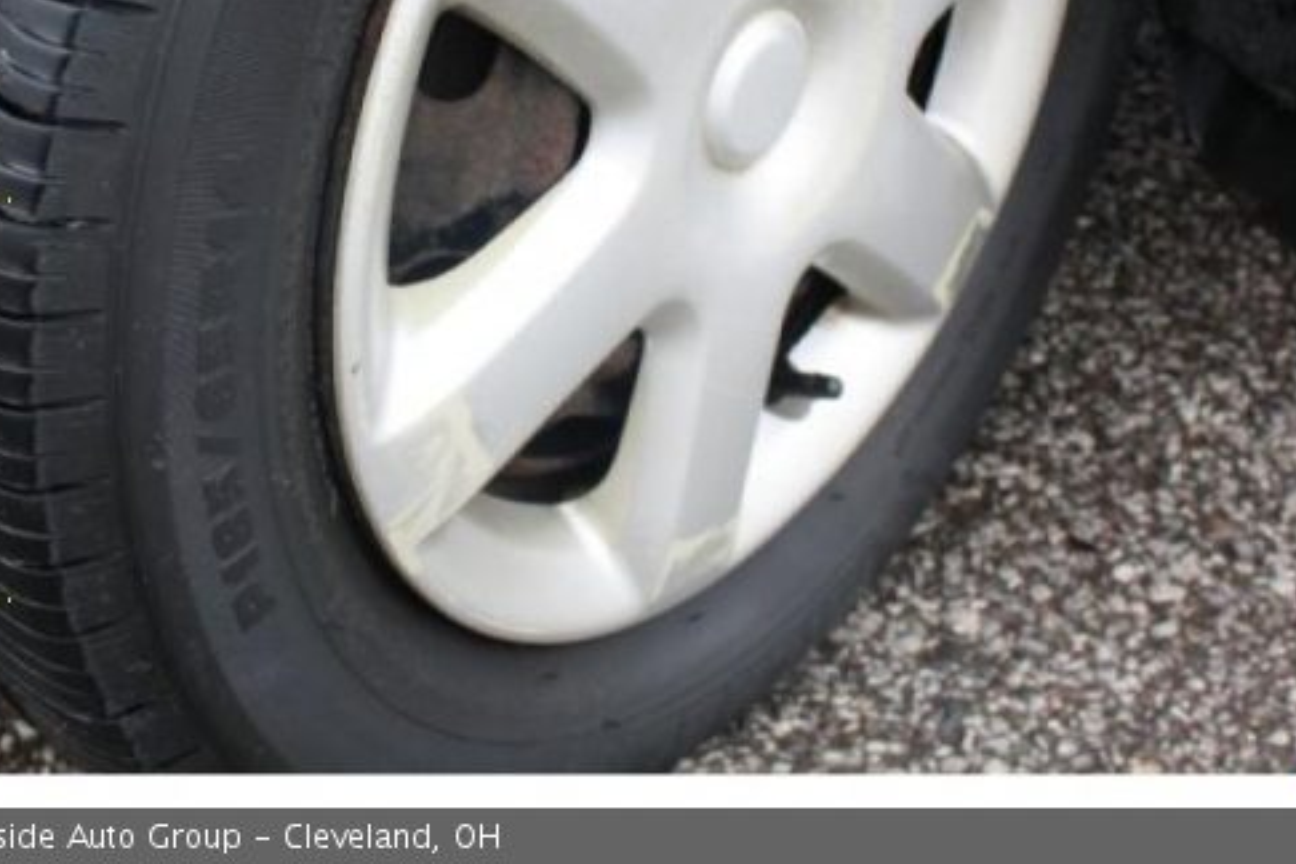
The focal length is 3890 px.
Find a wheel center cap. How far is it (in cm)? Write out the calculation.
Location: (756, 89)
Edge pixels: (724, 164), (788, 14)
Size in the image = sqrt((788 - 724)^2 + (164 - 14)^2) = 163 px
Real size: about 5.0 cm
Distance = focal length * real size / size in the image = 3890 * 5.0 / 163 = 119.3 cm
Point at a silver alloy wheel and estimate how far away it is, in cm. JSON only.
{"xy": [726, 76], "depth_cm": 119.5}
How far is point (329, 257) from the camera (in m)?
1.117
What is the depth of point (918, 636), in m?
1.407
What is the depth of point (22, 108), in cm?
105.1
